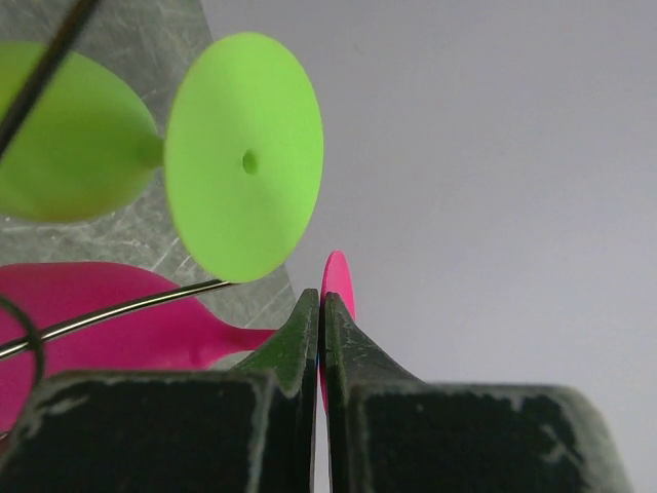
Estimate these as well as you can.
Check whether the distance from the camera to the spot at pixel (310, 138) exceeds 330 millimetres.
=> no
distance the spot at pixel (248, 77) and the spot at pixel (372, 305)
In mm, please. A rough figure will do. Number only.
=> 697
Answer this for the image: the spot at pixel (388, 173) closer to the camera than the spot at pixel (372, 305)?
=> yes
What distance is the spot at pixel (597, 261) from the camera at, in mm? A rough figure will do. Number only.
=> 474
